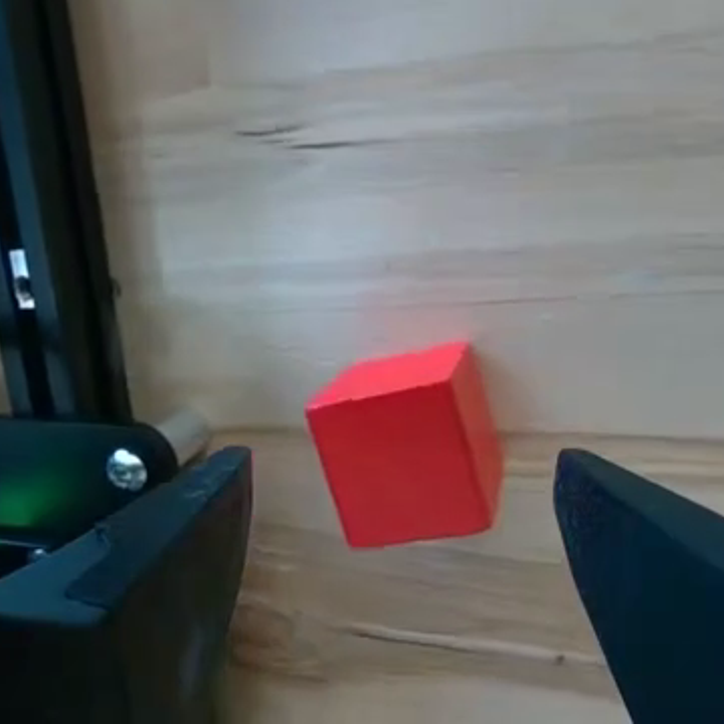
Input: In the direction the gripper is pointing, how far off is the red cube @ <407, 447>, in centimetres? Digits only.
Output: 1.2
